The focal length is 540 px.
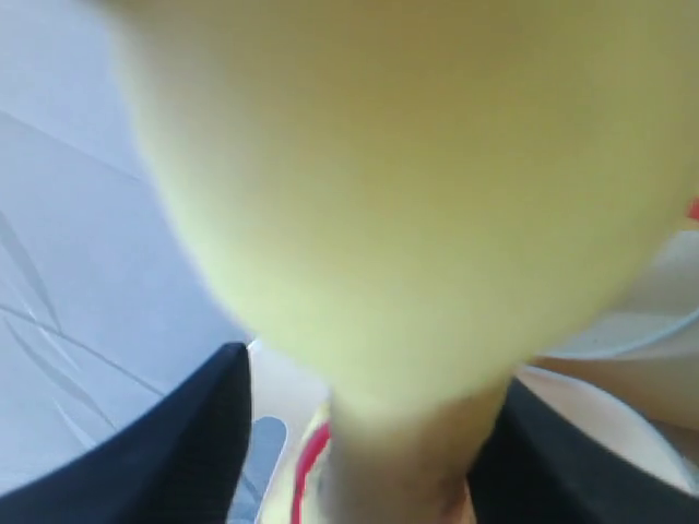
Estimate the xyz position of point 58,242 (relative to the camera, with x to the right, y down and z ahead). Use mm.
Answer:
(-238, 4, 447)

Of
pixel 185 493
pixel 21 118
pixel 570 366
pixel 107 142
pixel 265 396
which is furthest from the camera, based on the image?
pixel 107 142

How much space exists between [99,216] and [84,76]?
11.8 cm

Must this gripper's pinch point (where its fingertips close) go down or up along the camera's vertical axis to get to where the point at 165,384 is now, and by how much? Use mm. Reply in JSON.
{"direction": "down", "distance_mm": 107}

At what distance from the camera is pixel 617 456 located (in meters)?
0.076

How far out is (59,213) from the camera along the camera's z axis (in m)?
0.447

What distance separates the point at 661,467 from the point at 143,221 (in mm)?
449

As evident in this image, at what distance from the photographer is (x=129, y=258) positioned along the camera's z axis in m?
0.482

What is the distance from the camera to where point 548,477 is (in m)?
0.070

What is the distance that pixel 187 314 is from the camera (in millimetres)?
518

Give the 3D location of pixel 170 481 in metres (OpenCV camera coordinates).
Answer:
(-0.023, 0.032, 0.071)

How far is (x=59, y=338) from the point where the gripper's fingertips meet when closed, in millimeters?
412

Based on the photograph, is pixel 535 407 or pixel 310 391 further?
pixel 310 391

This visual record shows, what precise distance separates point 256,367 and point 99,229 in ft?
0.798

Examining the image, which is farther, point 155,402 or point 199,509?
point 155,402

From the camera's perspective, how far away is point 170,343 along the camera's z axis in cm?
51.1

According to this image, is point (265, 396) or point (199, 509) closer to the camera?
point (199, 509)

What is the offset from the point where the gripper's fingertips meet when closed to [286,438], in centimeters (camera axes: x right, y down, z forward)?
(-3.7, 8.5, 19.6)

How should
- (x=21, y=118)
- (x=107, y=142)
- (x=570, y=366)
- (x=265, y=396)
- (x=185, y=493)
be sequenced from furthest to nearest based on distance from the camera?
(x=107, y=142), (x=21, y=118), (x=265, y=396), (x=570, y=366), (x=185, y=493)

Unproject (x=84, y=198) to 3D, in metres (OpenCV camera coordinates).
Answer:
(-0.223, -0.033, 0.459)

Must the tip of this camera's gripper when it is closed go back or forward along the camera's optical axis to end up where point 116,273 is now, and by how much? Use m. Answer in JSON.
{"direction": "forward", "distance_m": 0.357}

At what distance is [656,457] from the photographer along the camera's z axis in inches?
5.26

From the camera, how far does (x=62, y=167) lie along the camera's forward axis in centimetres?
44.9

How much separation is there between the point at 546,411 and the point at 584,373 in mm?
80

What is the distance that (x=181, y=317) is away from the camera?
1.691 feet

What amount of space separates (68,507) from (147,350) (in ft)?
1.536
